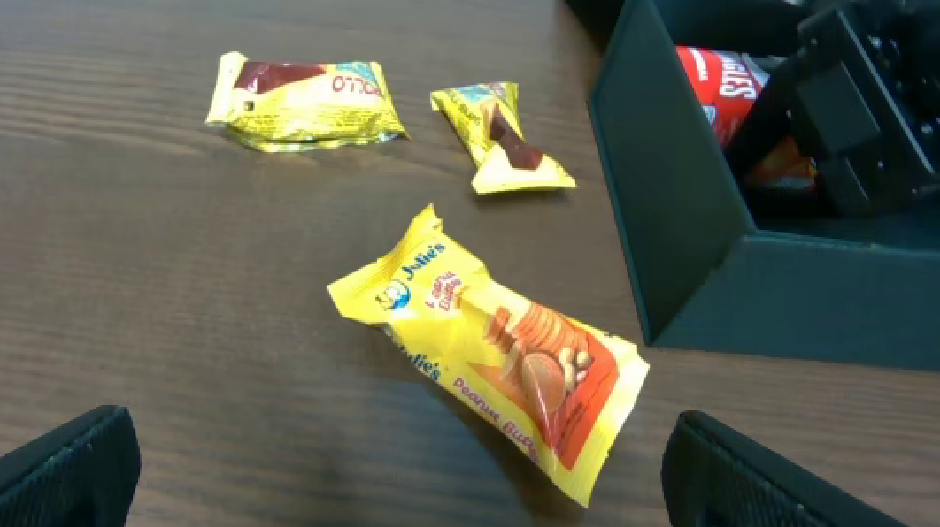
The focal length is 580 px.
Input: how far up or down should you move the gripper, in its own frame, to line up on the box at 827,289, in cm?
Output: down: 3.9 cm
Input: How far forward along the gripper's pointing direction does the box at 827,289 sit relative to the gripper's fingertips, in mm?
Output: 111 mm
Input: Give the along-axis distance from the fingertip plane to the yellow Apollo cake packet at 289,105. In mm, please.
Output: 227 mm
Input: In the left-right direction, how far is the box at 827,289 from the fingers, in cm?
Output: right: 16.1 cm
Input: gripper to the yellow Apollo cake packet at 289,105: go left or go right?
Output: left
